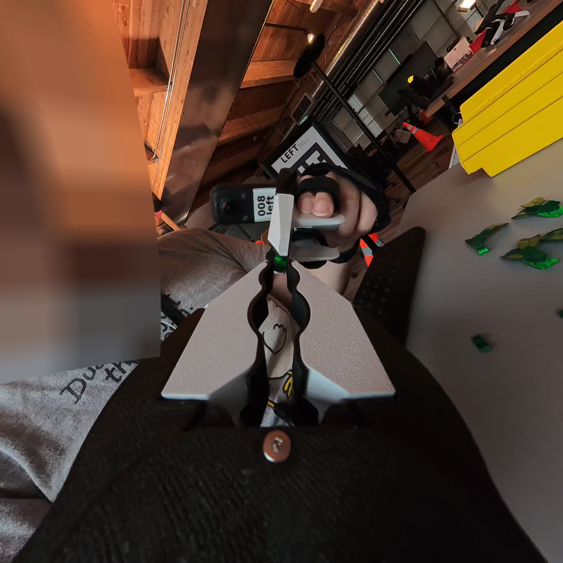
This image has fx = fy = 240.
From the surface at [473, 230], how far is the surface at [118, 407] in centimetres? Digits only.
40.4
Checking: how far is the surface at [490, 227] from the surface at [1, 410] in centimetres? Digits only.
53.2
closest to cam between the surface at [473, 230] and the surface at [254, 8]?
surface at [473, 230]
